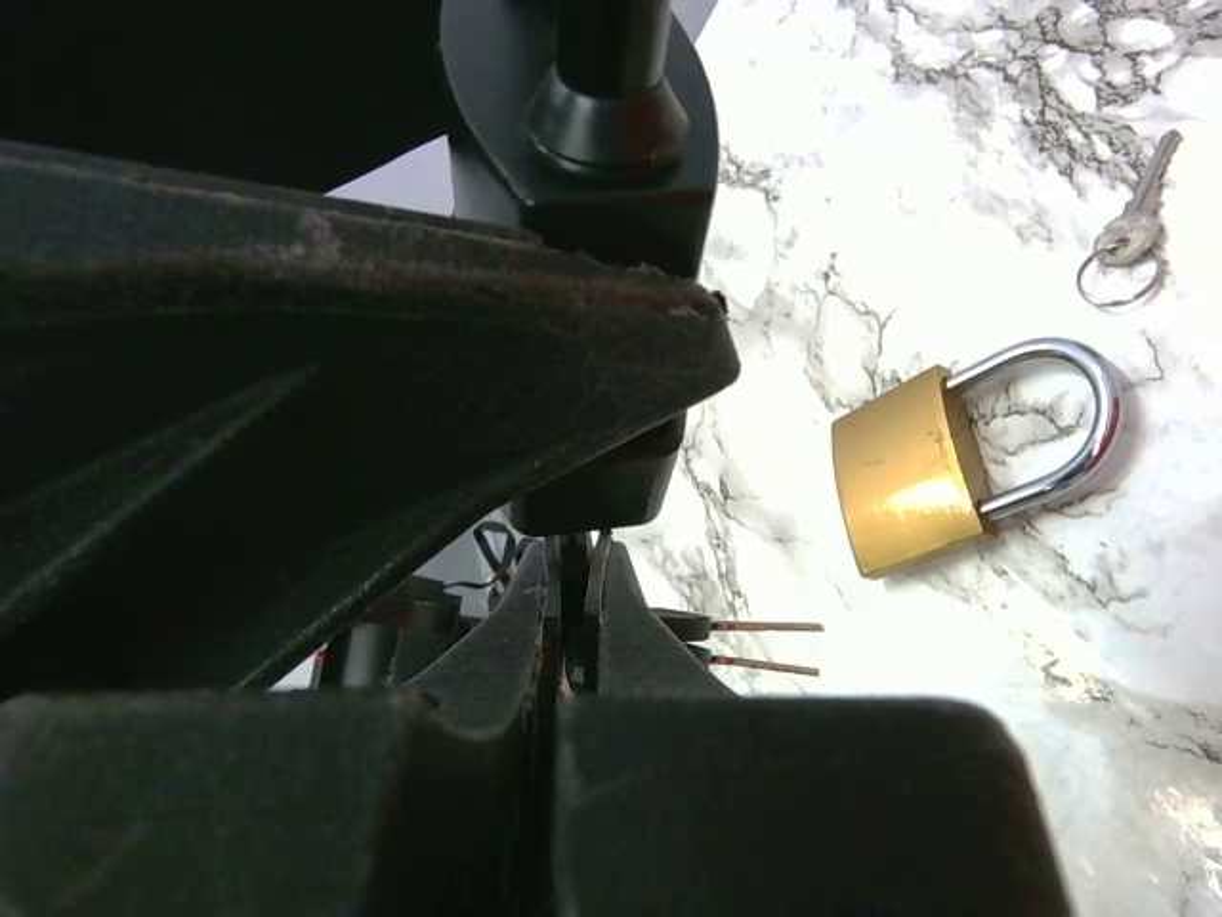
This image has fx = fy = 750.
Query: Does moving the brass padlock near (919, 497) rightward, as the camera sees it, eat into the gap between it and the silver key blade near (1142, 201)?
Result: Yes.
Query: If the photo were rotated 90 degrees counterclockwise, would the brass padlock near (919, 497) appear below or above the silver key blade near (1142, 201)?
Result: Below.
Query: If the goal is to get the small silver key near (1131, 237) nearer the photo's vertical midline, should I tap its right or left side?
Result: Right.
